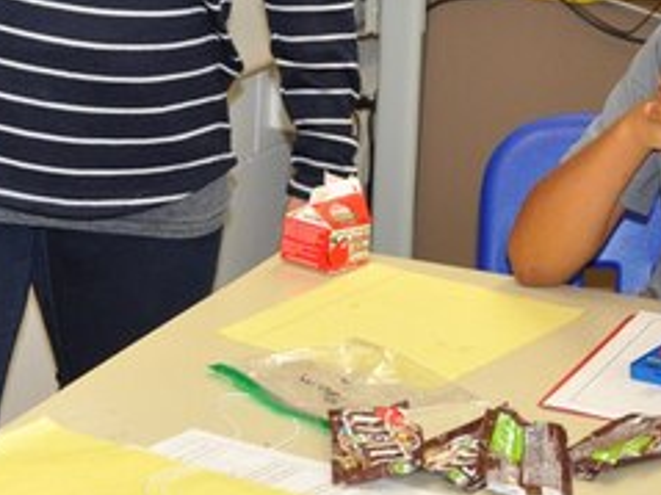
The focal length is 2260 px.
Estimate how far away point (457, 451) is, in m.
1.800
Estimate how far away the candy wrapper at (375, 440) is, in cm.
181.5
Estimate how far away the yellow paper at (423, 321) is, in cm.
215.0
